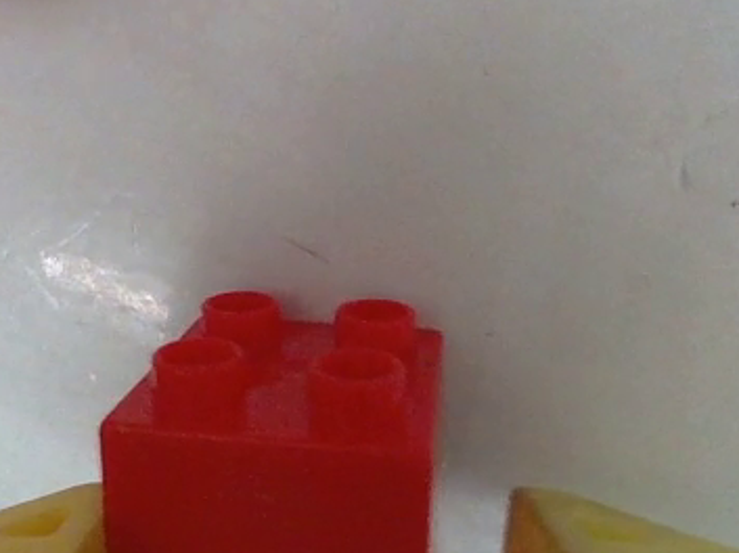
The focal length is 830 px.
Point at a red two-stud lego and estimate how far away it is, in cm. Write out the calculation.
Position in the image: (266, 461)
Edges: (105, 513), (430, 513)
Span in the image = 430 - 105 = 325 px
Physical span: about 3.2 cm
Distance = focal length * physical span / span in the image = 830 * 3.2 / 325 = 8.2 cm
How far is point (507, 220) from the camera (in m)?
0.097
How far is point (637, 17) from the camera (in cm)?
8.9
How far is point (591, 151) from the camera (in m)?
0.093
